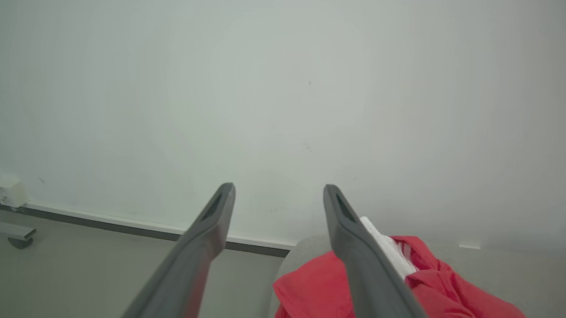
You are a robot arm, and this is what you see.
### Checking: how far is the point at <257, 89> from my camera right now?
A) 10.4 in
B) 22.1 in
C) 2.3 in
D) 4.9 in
B) 22.1 in

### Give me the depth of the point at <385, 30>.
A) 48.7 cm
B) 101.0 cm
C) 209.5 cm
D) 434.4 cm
A) 48.7 cm

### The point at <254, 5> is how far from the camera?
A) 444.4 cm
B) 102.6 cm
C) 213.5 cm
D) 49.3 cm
D) 49.3 cm

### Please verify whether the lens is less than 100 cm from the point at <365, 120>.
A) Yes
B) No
A) Yes

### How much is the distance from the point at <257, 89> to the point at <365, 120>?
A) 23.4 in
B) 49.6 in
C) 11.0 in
C) 11.0 in

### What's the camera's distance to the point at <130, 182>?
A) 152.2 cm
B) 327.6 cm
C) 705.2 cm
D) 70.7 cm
D) 70.7 cm

